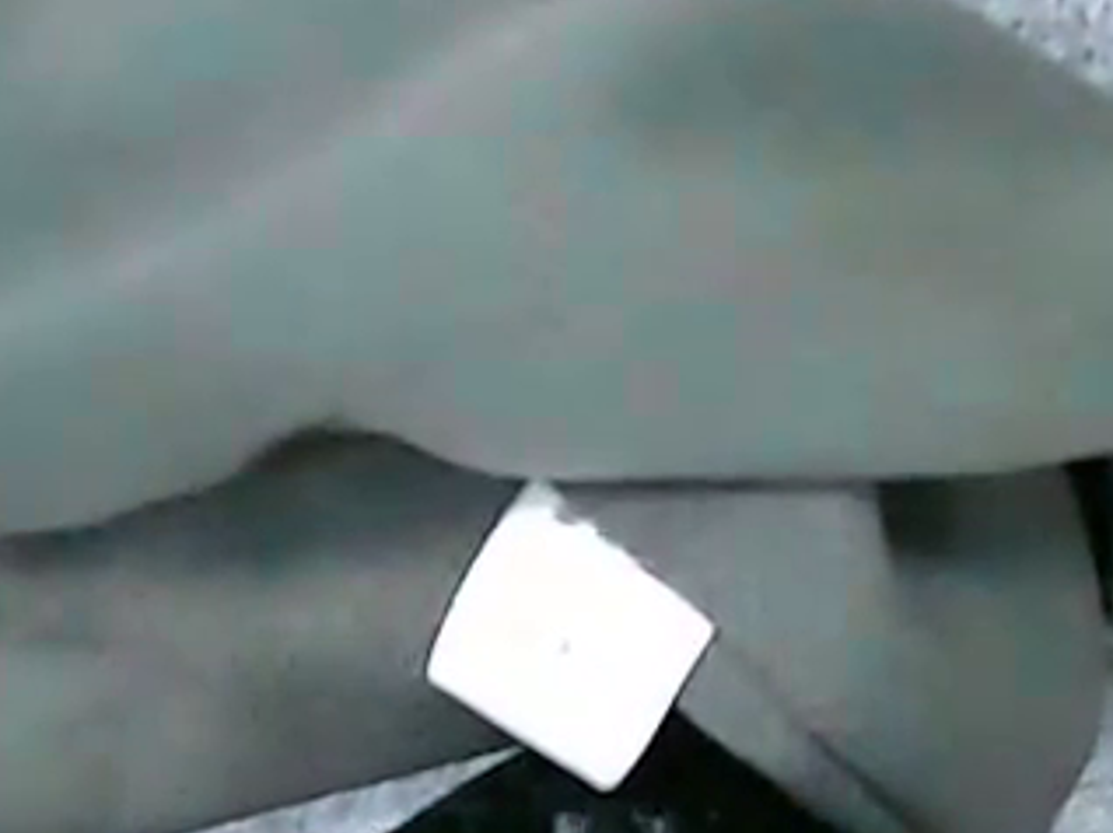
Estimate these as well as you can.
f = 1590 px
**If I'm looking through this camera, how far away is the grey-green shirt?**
4.8 inches.

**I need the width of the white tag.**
0.8 inches.

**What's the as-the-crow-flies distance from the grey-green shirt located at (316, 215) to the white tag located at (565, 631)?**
1.6 inches.

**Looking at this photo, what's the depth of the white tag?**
5.4 inches.

